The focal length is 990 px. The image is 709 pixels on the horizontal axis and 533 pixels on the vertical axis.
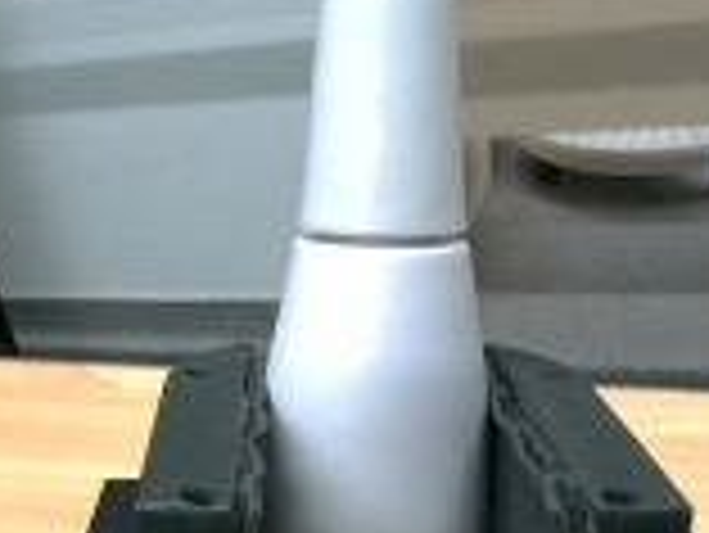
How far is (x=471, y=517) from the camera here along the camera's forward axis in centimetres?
9.4

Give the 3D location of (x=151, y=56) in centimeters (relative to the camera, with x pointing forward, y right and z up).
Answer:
(143.5, -29.5, 30.1)

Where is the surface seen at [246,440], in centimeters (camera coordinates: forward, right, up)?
(8.5, -1.0, -1.5)

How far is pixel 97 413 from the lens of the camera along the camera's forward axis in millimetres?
425

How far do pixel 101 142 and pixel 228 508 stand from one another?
1.520 meters

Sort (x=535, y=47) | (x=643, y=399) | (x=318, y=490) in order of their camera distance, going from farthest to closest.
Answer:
(x=535, y=47), (x=643, y=399), (x=318, y=490)

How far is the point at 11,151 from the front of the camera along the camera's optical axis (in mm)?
1583

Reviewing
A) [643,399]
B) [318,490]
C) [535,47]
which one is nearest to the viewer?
[318,490]

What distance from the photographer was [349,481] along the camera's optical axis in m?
0.089

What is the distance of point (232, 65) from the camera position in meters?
1.403

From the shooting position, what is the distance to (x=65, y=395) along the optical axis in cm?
44.5

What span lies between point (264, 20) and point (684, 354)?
733 millimetres

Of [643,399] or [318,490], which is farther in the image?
[643,399]

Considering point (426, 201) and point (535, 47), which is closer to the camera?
point (426, 201)

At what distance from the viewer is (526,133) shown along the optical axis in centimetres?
134.6

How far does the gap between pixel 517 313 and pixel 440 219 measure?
4.811 ft

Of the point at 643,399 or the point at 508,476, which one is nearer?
the point at 508,476

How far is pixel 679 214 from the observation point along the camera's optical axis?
67.73 inches

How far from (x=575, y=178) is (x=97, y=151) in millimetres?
901

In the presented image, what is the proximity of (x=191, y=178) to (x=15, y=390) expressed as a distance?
107.6 cm

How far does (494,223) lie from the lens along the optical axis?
181.6cm

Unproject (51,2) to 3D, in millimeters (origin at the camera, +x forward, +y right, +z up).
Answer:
(1438, -441, 381)

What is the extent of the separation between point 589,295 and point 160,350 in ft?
2.246
